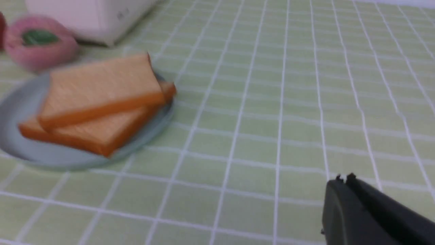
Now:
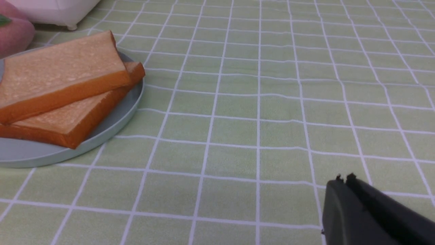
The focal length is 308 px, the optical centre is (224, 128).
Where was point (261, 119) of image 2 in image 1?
[281, 140]
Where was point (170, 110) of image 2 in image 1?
[197, 126]
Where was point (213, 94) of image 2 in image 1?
[237, 114]
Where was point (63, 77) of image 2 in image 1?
[103, 91]
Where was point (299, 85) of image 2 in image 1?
[320, 112]
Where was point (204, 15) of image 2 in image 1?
[232, 40]
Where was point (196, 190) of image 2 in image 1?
[217, 202]
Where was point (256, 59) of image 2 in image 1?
[279, 84]
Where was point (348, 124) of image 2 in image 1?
[366, 150]
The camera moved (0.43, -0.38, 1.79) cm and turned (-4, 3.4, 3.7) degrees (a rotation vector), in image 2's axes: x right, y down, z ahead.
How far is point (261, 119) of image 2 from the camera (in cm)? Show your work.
Match in image 1: (281, 140)
Lens distortion: small
Without the rotation = (281, 140) rotated by (4, -3.4, -3.7) degrees = (262, 115)
Shift in y = 115 - 119 = -4 px, too small to triangulate
Depth ~ 31.3 cm
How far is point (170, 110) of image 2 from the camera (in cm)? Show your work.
Match in image 1: (197, 126)
Lens distortion: small
Without the rotation = (197, 126) rotated by (4, -3.4, -3.7) degrees = (178, 107)
Shift in x = 178 - 170 = 8 px, too small to triangulate
Depth ~ 32.2 cm
